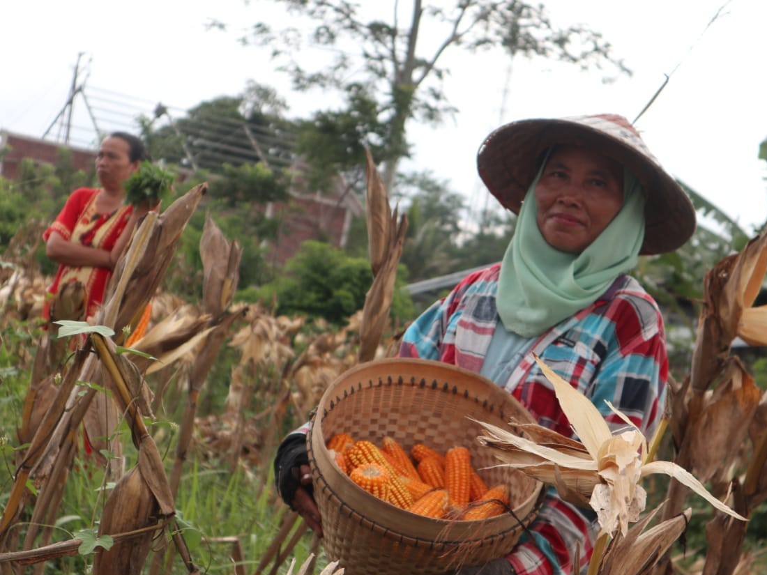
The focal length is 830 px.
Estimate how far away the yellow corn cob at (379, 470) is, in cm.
131.5
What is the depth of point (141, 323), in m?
2.367
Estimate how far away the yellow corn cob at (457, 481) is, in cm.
138.2
